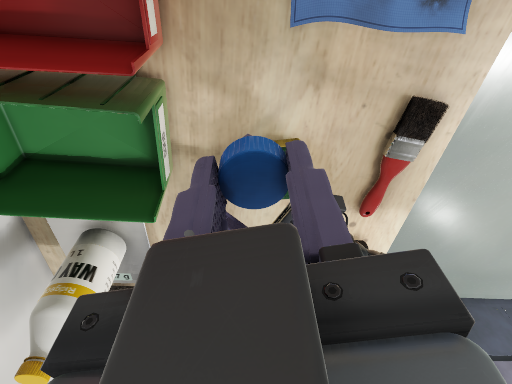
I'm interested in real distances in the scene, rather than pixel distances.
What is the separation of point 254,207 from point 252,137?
3.8 centimetres

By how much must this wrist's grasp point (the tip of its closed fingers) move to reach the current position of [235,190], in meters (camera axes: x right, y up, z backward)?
(-0.010, -0.011, 0.008)

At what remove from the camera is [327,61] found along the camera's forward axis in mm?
372

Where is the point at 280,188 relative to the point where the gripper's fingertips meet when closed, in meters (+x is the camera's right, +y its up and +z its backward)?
(0.014, -0.010, 0.008)

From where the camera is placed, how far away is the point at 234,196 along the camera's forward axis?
0.152 metres

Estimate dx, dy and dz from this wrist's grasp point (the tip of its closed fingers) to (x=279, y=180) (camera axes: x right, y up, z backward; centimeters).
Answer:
(1.3, -0.6, 1.1)

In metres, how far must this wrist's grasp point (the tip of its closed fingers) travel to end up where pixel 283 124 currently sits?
0.283

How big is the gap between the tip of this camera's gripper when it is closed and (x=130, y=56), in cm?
23.0

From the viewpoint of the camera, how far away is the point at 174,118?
0.413 meters

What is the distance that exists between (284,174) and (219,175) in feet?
0.108

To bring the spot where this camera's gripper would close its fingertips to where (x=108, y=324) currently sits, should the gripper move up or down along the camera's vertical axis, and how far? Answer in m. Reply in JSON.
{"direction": "down", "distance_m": 0.045}

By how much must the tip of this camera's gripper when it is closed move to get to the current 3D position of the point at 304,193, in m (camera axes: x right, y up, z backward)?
(0.020, -0.013, 0.046)

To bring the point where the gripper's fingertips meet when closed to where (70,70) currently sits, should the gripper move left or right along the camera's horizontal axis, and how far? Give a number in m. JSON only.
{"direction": "left", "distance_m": 0.164}

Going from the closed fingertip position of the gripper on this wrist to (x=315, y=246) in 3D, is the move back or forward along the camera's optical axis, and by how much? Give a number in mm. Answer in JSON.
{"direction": "back", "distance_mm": 67}

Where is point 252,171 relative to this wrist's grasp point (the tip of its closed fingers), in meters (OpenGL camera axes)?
(-0.001, -0.002, 0.015)

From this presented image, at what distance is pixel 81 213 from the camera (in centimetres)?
36.6

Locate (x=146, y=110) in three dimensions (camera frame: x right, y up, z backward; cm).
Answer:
(-11.6, 8.6, -30.2)

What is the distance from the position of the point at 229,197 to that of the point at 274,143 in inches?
1.47

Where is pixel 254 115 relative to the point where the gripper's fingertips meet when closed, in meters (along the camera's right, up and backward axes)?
(-0.001, 0.099, -0.256)

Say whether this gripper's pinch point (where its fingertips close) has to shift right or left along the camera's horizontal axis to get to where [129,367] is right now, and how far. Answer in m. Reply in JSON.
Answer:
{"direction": "left", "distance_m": 0.017}
